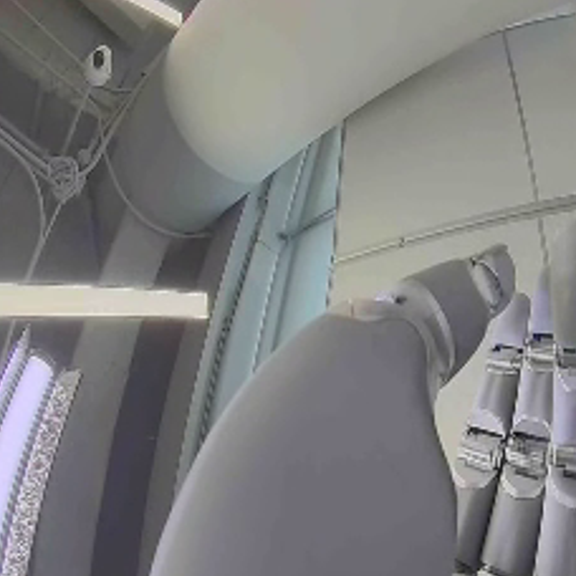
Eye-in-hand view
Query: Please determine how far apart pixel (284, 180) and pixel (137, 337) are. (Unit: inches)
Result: 54.2 in
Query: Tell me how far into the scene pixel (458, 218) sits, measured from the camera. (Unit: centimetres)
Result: 109.3 cm
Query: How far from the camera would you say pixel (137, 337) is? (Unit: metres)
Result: 1.665 m
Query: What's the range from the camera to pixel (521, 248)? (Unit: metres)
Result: 0.883 m
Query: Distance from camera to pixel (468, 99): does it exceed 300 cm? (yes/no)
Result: No
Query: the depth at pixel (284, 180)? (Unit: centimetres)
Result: 255.8 cm
